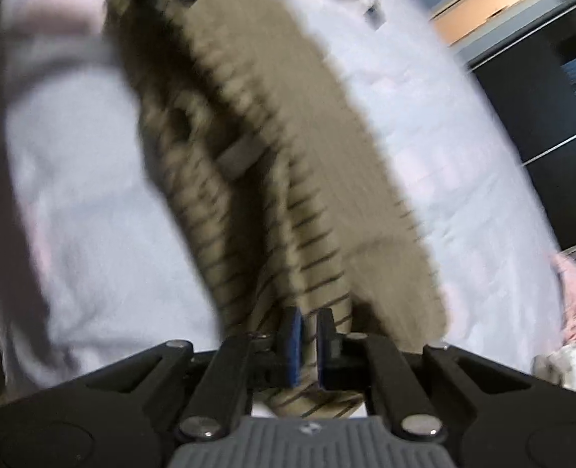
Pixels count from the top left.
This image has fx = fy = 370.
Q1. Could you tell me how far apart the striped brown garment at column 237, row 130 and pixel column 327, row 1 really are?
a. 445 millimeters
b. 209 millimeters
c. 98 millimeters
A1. a. 445 millimeters

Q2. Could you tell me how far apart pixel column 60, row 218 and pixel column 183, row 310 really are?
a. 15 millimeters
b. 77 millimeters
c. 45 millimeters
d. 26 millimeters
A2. b. 77 millimeters

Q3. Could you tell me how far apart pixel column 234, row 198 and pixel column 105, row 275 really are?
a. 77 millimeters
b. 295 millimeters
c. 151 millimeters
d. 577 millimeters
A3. a. 77 millimeters

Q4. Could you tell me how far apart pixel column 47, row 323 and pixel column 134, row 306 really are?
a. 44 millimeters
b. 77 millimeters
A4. a. 44 millimeters

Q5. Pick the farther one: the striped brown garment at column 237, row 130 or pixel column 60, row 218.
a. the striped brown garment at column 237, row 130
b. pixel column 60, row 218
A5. a. the striped brown garment at column 237, row 130

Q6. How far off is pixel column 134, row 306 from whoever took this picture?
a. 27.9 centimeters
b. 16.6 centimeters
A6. b. 16.6 centimeters

